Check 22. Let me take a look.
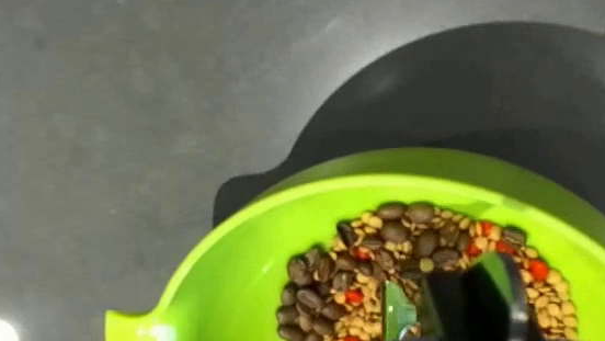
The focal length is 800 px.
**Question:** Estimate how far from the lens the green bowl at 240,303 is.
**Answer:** About 33.7 centimetres.

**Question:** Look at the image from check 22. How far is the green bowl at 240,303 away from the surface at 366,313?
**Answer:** About 5.4 centimetres.

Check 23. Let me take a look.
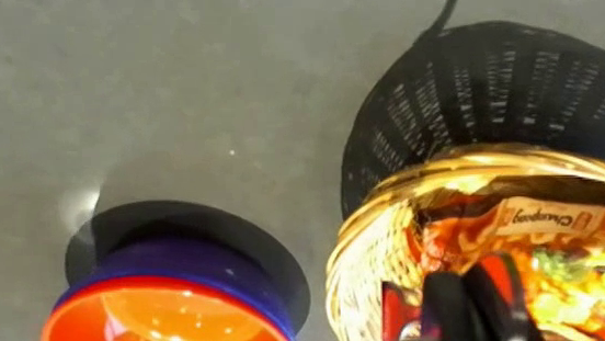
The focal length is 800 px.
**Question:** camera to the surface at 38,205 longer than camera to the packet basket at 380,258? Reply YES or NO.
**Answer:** YES.

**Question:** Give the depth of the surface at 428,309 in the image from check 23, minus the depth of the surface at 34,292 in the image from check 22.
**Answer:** -25.7 centimetres.

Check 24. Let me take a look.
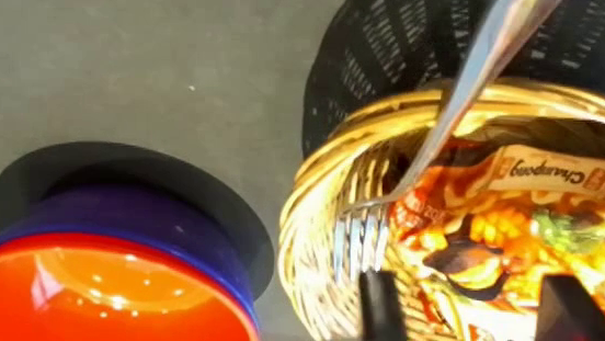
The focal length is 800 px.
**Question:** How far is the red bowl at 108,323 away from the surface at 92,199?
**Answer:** About 9.8 centimetres.

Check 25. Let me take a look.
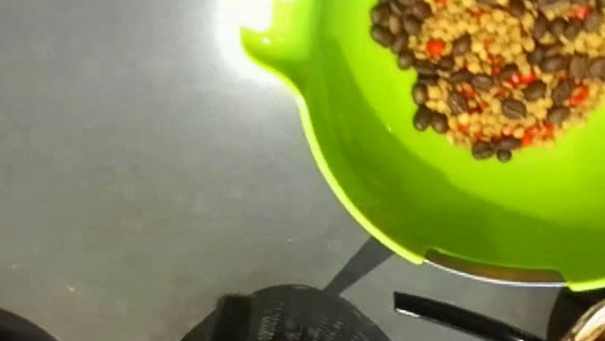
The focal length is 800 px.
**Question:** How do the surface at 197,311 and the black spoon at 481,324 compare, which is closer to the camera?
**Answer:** The black spoon at 481,324.

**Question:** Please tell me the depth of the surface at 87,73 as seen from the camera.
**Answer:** About 41.5 centimetres.

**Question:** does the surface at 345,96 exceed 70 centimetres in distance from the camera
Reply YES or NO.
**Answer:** NO.

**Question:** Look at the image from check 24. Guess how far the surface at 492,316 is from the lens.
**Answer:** About 31.7 centimetres.

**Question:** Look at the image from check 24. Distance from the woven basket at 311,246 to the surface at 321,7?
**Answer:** About 8.8 centimetres.

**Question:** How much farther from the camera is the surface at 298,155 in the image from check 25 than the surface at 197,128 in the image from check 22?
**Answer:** 7.1 centimetres.

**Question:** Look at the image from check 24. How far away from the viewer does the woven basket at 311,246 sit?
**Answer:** About 29.6 centimetres.

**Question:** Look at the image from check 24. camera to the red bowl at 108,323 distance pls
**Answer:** About 42.8 centimetres.

